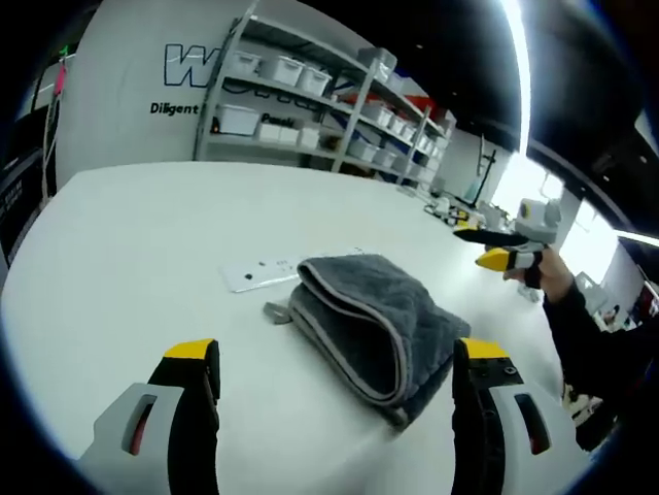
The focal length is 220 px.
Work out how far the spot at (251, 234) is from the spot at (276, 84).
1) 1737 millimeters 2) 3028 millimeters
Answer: 1
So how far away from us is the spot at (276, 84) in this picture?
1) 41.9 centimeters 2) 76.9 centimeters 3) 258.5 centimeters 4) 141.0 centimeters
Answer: 4
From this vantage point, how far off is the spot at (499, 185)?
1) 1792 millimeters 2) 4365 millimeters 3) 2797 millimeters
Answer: 2
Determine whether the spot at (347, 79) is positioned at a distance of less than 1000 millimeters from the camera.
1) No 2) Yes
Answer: 1
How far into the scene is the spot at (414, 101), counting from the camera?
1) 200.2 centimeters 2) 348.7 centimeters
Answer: 2
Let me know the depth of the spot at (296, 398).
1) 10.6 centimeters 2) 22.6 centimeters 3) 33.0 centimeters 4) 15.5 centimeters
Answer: 4
